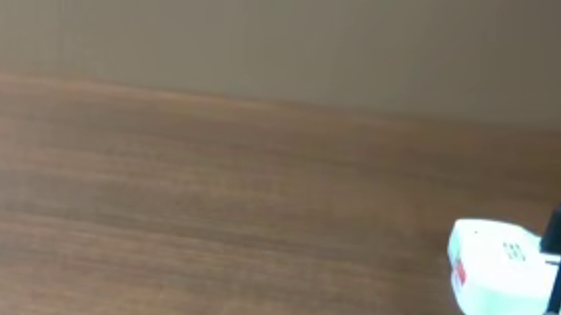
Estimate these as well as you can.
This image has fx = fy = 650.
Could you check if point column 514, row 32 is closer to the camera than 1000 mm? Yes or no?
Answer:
yes
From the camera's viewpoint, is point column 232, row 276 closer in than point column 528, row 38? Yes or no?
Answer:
yes
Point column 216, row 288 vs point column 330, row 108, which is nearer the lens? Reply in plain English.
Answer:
That would be point column 216, row 288.
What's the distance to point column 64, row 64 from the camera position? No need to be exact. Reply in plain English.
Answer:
629 mm from the camera.
